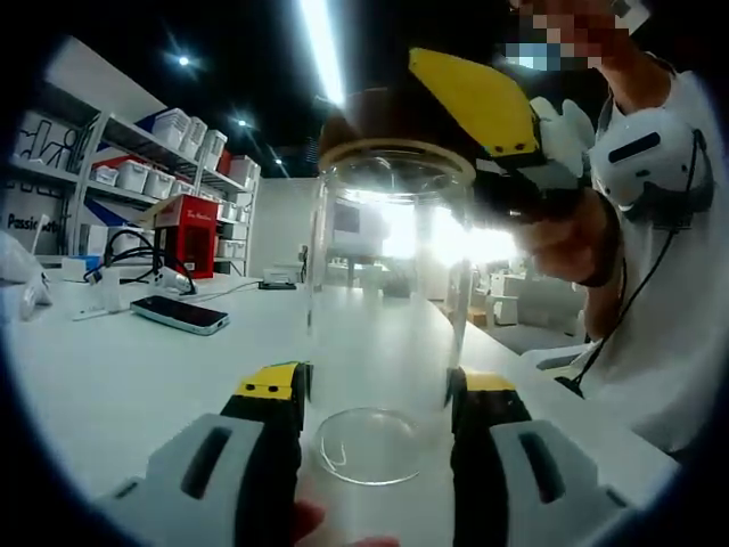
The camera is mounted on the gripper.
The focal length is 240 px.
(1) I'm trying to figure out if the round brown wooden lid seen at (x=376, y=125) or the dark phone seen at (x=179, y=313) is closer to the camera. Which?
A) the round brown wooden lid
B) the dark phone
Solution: A) the round brown wooden lid
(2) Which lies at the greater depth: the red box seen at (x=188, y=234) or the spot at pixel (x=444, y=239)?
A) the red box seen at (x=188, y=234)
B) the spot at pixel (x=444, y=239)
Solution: A) the red box seen at (x=188, y=234)
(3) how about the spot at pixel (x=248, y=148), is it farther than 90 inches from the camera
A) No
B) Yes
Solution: B) Yes
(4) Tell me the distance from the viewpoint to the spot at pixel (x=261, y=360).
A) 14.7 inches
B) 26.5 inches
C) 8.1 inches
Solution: C) 8.1 inches
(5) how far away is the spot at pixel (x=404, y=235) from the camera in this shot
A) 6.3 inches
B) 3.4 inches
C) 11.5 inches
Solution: B) 3.4 inches
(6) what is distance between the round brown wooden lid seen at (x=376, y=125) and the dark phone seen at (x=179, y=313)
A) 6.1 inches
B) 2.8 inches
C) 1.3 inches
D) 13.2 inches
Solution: D) 13.2 inches
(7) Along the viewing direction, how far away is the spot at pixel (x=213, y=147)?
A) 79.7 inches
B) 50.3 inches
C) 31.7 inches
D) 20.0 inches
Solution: A) 79.7 inches
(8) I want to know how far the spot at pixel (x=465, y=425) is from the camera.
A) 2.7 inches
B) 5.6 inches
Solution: A) 2.7 inches
